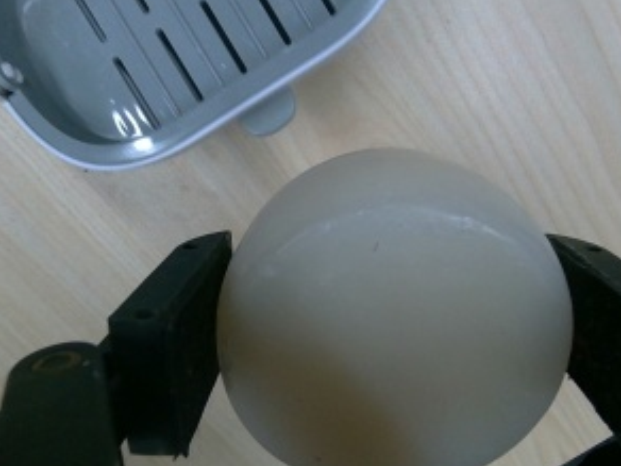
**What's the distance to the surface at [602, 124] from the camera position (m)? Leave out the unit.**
0.198

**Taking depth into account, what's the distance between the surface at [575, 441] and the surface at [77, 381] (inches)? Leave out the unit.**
11.6

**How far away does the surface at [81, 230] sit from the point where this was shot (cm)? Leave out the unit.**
20.6

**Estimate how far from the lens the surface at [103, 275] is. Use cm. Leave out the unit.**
21.3

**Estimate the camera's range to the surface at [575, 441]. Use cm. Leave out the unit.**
26.3

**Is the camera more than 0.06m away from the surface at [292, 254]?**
Yes

